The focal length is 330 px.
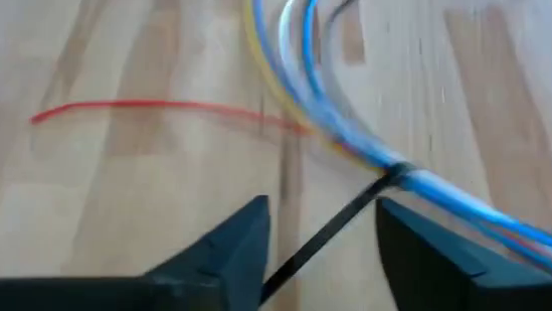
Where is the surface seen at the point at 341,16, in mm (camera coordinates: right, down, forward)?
(37, -77, 180)

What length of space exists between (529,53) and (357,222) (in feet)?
0.399

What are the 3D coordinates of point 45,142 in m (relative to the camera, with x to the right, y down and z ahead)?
(-0.118, -0.007, 0.173)

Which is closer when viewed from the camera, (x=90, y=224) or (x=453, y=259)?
(x=453, y=259)

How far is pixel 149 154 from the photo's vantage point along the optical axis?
0.160 metres

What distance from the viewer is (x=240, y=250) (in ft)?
0.220

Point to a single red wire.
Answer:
[153,105]

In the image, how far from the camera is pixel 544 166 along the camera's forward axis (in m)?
0.129

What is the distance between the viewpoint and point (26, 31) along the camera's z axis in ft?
0.700

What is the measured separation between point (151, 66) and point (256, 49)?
60 mm

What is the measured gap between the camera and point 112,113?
6.88 inches

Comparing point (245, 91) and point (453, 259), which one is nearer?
point (453, 259)

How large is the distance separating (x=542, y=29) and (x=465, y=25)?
3.7 centimetres

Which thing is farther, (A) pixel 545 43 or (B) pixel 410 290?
(A) pixel 545 43

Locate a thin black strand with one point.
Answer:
[344, 220]

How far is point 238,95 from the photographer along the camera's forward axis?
16.7 centimetres

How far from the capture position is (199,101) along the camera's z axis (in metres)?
0.169

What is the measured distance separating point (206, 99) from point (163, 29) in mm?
61

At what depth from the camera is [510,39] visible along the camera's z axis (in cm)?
15.7
